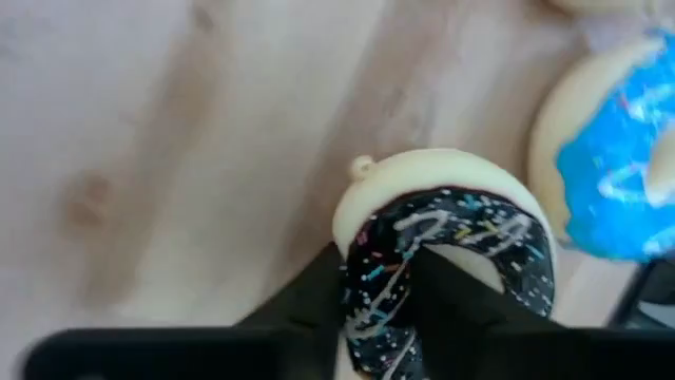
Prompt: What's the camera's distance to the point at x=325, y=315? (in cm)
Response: 6.4 cm.

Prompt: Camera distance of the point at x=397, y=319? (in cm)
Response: 9.1 cm.

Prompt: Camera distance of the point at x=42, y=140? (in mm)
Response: 86 mm.

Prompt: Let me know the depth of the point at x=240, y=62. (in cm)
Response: 9.7 cm.

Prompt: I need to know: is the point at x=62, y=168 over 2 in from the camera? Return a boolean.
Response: True

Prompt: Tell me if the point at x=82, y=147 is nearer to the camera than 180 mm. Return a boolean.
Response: True

